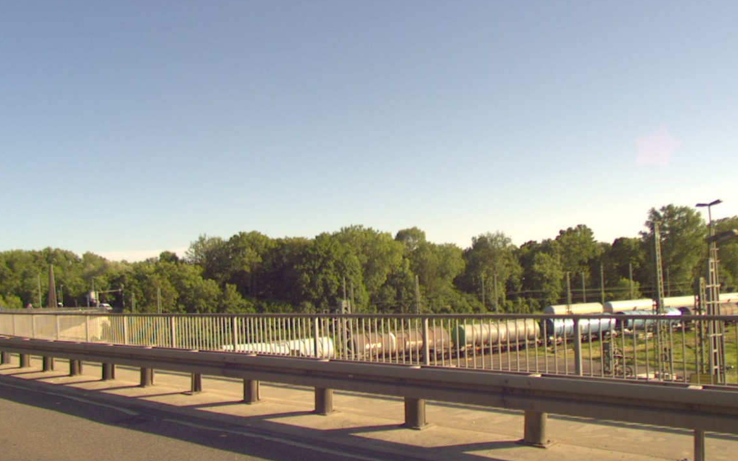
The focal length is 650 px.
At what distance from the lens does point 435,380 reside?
6277 mm

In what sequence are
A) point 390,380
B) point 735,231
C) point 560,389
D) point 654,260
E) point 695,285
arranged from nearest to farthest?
point 560,389 → point 390,380 → point 735,231 → point 695,285 → point 654,260

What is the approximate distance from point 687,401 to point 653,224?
193ft

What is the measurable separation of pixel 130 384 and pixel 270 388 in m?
2.58

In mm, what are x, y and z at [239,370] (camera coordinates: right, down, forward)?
(-1651, 1728, 8009)

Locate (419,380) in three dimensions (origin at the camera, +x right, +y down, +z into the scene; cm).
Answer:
(50, 147, 646)

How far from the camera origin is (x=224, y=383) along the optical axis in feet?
32.7

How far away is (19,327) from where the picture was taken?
2202 centimetres

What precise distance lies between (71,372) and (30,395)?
1646 millimetres

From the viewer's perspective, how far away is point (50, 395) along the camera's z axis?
989cm

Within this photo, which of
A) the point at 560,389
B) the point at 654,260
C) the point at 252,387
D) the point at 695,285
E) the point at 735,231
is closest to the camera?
the point at 560,389

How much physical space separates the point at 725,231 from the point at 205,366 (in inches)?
538

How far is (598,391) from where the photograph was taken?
5326 millimetres

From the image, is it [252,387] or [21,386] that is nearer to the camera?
[252,387]

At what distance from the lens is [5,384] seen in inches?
460

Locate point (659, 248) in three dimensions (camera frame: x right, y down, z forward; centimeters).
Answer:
(2561, 169, 5913)

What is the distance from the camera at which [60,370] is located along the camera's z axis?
41.7 ft

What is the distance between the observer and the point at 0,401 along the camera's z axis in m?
9.69

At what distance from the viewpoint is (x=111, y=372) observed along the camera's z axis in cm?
1092

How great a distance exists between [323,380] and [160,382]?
4.46 metres

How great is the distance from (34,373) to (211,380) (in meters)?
4.68

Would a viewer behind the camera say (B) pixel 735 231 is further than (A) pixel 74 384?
Yes

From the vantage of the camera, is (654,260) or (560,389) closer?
(560,389)
